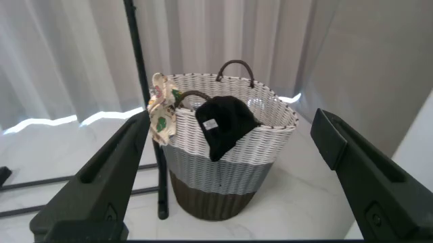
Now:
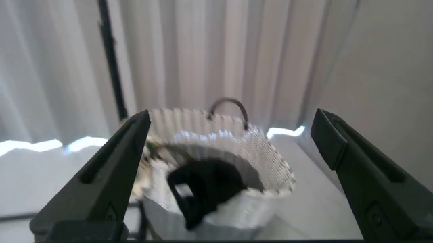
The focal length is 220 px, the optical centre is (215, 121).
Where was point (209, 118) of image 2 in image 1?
[218, 79]
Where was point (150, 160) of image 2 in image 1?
[175, 108]
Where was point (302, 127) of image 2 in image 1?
[299, 94]
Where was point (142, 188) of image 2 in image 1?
[168, 135]
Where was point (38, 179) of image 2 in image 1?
[62, 150]
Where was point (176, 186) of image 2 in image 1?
[204, 123]
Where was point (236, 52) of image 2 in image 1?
[236, 23]
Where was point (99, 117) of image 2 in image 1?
[110, 93]
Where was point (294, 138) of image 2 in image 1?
[292, 104]
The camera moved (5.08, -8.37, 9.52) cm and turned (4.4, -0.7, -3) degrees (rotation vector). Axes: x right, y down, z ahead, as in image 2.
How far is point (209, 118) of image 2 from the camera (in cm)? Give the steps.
In image 1: (218, 79)
Lens distortion: small
Corrected for the turn = (218, 79) rotated by (-4.4, 0.7, 3) degrees = (222, 97)
Disparity in y = 97 - 118 = -21 px
Pixels from centre = 97 - 121 = -24 px
Depth = (focal length * move down - pixels from centre * move ahead) / disparity = (220 * (-8.37) - (-24) * 9.52) / (-21) = (-1841.4 - (-228.48)) / (-21) = -1612.92 / (-21) = 76.8 cm
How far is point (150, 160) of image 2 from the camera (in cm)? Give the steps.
In image 1: (175, 108)
Lens distortion: small
Corrected for the turn = (175, 108) rotated by (-4.4, 0.7, 3) degrees = (178, 123)
Disparity in y = 123 - 160 = -37 px
Pixels from centre = 123 - 121 = 2 px
Depth = (focal length * move down - pixels from centre * move ahead) / disparity = (220 * (-8.37) - 2 * 9.52) / (-37) = (-1841.4 - 19.04) / (-37) = -1860.44 / (-37) = 50.3 cm
